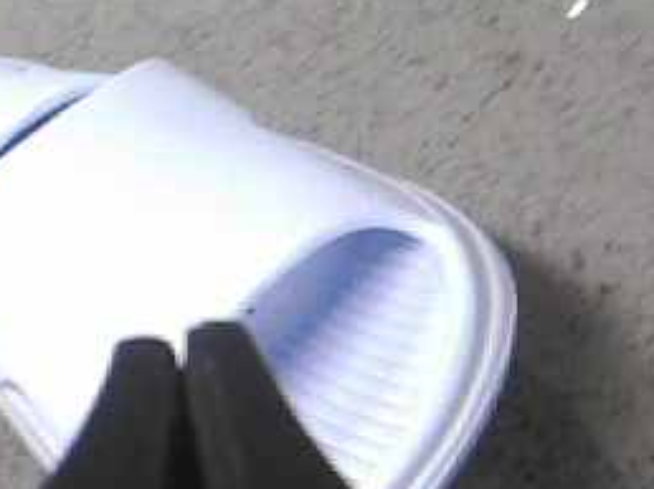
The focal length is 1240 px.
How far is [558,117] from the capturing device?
34.6 centimetres

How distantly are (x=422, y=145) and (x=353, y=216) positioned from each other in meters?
0.110

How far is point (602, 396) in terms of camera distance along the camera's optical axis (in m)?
0.301

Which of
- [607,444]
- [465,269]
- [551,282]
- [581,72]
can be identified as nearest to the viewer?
[465,269]

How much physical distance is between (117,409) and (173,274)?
155mm

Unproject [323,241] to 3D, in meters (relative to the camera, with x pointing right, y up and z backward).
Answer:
(-0.001, 0.001, -0.252)

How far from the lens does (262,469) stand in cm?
8.9

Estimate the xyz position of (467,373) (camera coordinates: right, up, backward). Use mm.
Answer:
(26, -23, -240)

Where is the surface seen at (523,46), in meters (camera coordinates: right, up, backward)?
(0.057, 0.057, -0.364)

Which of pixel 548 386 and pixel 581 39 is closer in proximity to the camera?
pixel 548 386

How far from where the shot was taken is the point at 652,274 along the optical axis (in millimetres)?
312

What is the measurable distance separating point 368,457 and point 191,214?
2.41 inches

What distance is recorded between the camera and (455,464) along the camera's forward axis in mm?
237

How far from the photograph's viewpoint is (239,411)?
9.7 centimetres

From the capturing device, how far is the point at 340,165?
0.276 metres

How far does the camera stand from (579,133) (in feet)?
1.119

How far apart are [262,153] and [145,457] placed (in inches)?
7.30

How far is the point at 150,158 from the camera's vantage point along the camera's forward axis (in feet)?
0.885

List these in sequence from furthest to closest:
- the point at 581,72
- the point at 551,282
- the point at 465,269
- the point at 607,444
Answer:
the point at 581,72 → the point at 551,282 → the point at 607,444 → the point at 465,269

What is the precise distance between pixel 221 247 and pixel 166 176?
2.4cm

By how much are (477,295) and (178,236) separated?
6.1 centimetres
